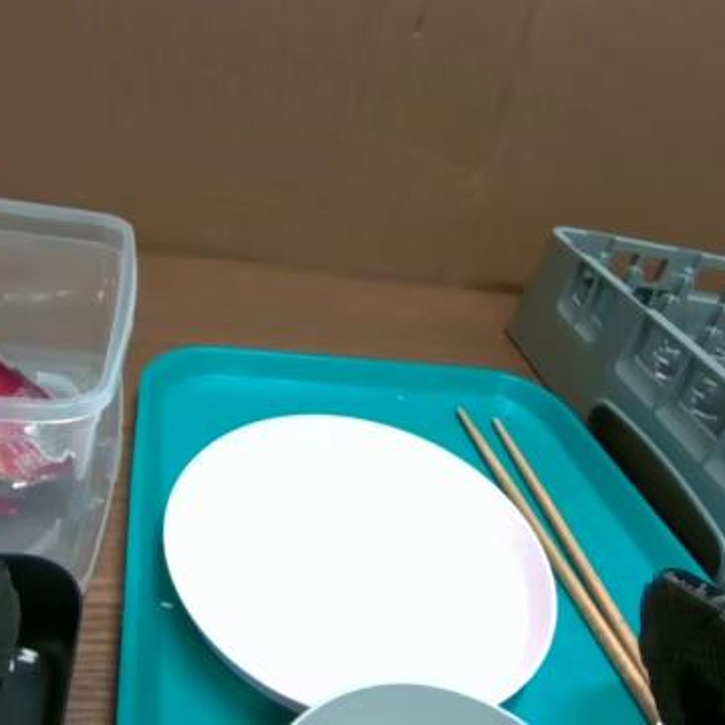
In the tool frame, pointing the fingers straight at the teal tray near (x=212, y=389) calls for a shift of 77 millimeters to the left and 129 millimeters down.
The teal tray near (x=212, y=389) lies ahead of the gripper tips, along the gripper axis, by 302 millimeters.
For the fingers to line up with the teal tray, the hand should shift 77 millimeters to the left.
